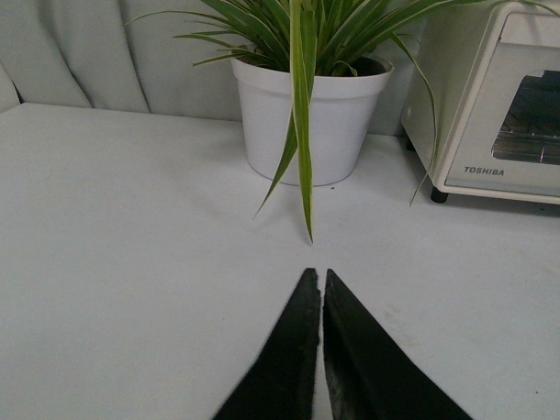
From where the picture was taken, pixel (70,93) is about 60 cm away.
Looking through the camera, the oven located at (501,106) is about 33 cm away.
Out of pixel (280,367) and pixel (320,260), closest to the camera is pixel (280,367).
Of pixel (51,347) and pixel (28,62), the camera is closer to pixel (51,347).
The distance from the camera to pixel (143,114) comes out to 62 cm.
The camera depth at pixel (91,110) is 62 cm.
